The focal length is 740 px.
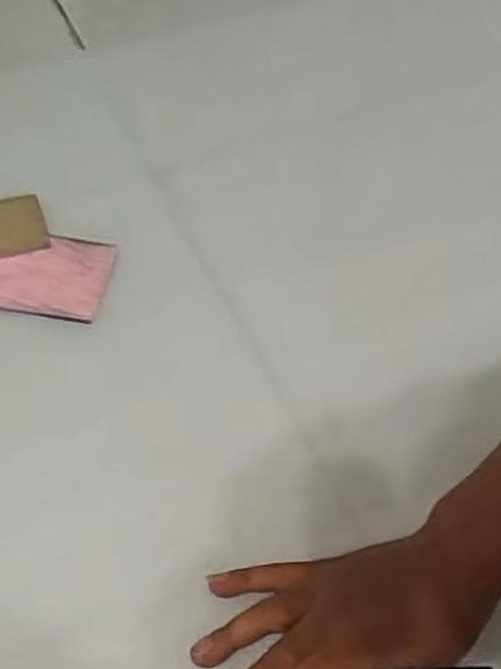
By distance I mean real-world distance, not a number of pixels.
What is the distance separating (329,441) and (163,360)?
0.410 ft

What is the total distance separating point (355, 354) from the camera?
54.6 cm

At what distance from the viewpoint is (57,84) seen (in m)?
0.659

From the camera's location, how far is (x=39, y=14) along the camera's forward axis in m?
0.722

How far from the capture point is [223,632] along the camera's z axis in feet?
1.304

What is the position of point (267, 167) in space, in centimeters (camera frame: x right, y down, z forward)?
(1.0, -12.7, 65.4)

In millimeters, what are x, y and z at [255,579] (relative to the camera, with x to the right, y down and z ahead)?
(4, 143, 417)

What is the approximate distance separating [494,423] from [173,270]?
0.246 meters

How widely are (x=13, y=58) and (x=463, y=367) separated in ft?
1.501

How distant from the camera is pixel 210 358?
0.526 m

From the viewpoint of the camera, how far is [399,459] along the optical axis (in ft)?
1.636

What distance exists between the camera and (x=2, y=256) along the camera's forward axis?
552 mm

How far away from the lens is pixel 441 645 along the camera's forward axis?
0.370 meters

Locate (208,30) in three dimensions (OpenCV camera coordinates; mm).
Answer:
(-43, -257, 731)

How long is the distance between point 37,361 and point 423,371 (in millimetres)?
264

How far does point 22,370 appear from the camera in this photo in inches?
19.53
